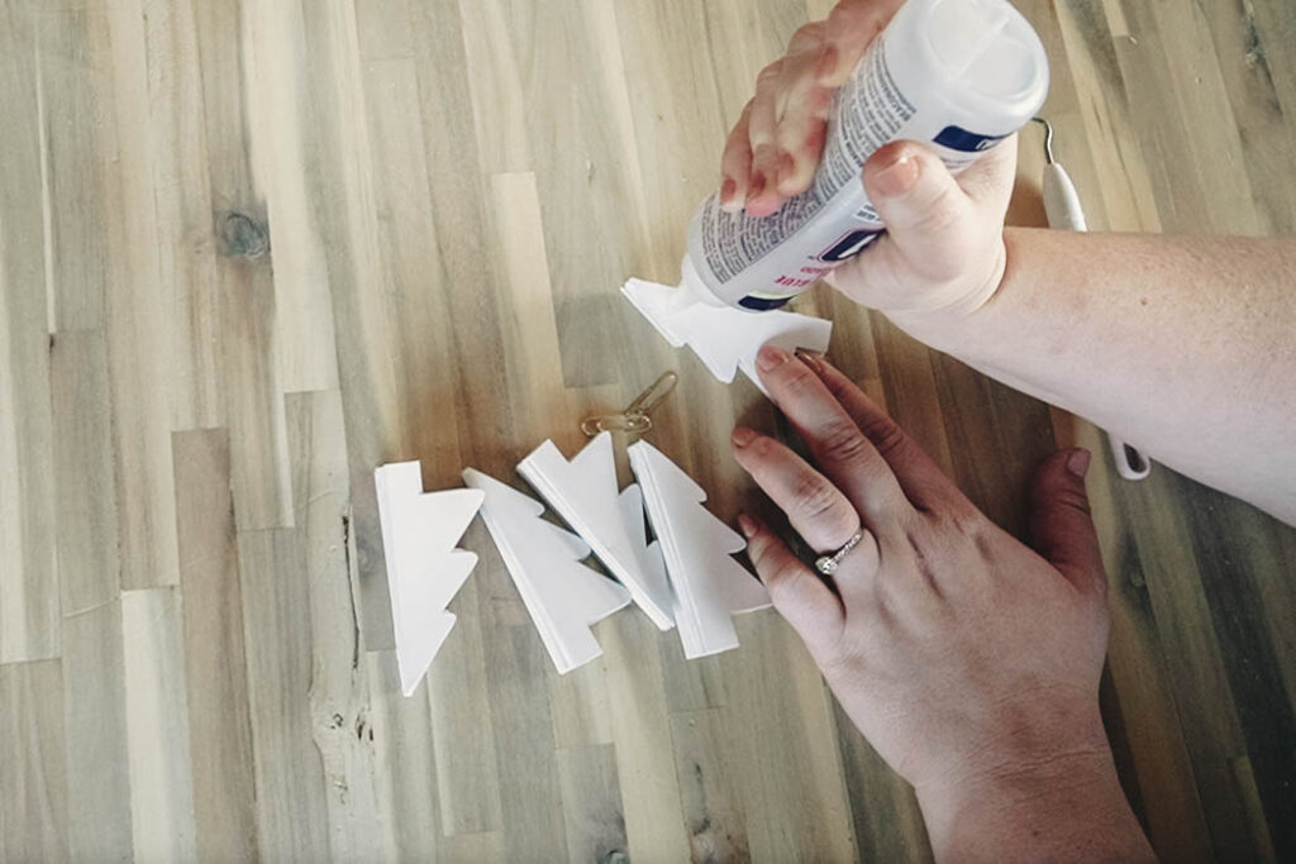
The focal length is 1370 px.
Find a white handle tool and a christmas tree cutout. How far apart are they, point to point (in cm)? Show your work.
White handle tool: at (1073, 220), depth ~ 58.8 cm
Christmas tree cutout: at (423, 562), depth ~ 53.9 cm
Difference across the image ~ 30.6 cm
Depth difference = 58.8 - 53.9 = 4.9 cm
Straight-line distance = sqrt(difference across the image**2 + depth difference**2) = sqrt(30.6**2 + 4.9**2) = 31.0 cm
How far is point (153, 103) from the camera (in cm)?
58.0
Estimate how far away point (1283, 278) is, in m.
0.502
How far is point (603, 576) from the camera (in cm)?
55.6
